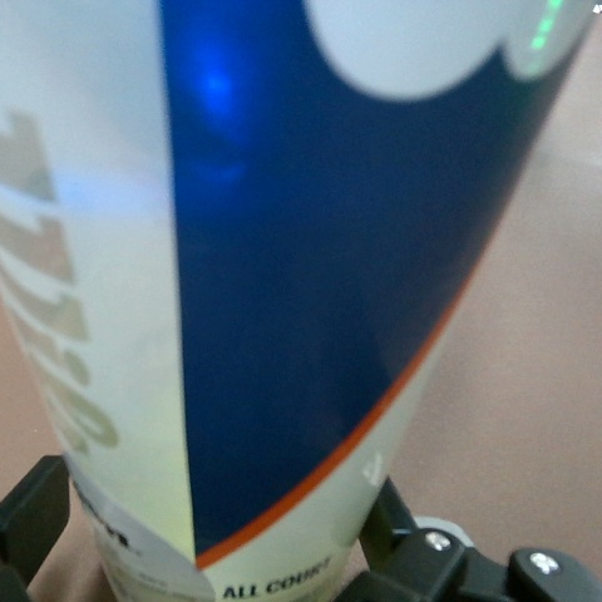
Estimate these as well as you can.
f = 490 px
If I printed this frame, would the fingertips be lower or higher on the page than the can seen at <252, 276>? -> lower
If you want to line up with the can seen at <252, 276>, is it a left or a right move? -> right
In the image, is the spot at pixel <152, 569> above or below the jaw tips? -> below
